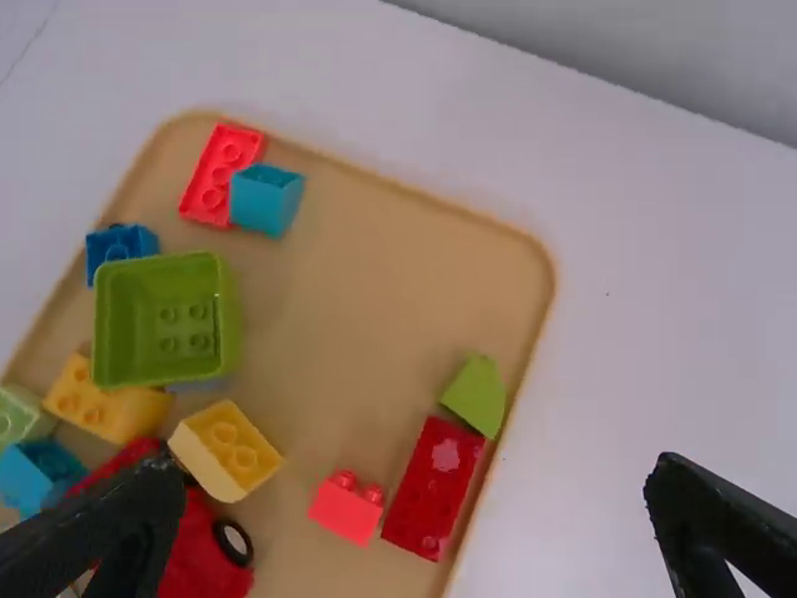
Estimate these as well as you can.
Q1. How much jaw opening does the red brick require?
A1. Roughly 3.2 centimetres.

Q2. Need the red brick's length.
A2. That's around 6.5 centimetres.

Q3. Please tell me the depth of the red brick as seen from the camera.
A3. I'd say 24.1 centimetres.

